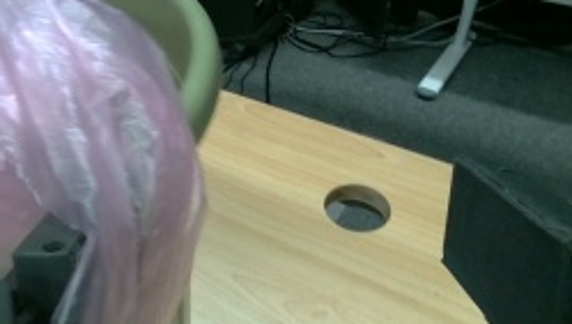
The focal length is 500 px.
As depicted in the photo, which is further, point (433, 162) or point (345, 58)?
point (345, 58)

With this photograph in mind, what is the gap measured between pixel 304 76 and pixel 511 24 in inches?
34.17

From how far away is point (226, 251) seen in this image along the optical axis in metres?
0.34

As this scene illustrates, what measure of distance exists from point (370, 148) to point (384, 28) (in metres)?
1.36

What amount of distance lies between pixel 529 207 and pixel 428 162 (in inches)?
13.95

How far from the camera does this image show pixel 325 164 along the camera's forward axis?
419mm

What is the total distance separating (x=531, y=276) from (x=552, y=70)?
6.607 ft

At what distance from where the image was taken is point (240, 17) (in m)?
1.66

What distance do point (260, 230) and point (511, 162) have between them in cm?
127.6

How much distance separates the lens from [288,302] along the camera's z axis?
31.6 cm

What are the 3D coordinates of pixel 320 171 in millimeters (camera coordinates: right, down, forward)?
(27, 7, 412)

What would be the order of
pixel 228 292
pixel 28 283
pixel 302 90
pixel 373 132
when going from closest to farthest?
pixel 28 283, pixel 228 292, pixel 373 132, pixel 302 90

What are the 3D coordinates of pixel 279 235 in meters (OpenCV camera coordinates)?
(-0.006, 0.052, 0.357)

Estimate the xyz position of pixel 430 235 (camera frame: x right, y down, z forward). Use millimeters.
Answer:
(102, 52, 364)

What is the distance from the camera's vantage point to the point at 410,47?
193.7cm

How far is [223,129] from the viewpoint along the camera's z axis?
1.466 feet

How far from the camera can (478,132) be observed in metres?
1.55

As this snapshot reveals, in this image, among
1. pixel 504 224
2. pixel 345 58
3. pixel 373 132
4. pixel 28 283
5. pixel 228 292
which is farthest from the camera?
pixel 345 58

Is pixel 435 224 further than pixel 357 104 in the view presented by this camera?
No

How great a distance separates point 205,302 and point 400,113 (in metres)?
1.38

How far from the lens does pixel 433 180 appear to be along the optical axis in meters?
0.41

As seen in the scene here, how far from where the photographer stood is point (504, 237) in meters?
0.09
